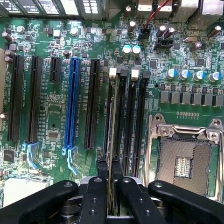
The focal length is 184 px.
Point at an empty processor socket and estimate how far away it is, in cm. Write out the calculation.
Location: (182, 161)
Endpoints: (158, 162), (208, 168)
Apparent size = √((208 − 158)² + (168 − 162)²) = 50 px
Real size ≈ 4.9 cm
Depth = focal length × real size / apparent size = 184 × 4.9 / 50 = 18.0 cm
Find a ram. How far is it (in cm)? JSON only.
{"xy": [111, 121], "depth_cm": 18.9}
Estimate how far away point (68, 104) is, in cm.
18.7
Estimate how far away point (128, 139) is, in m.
0.186
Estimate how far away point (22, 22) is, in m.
0.197
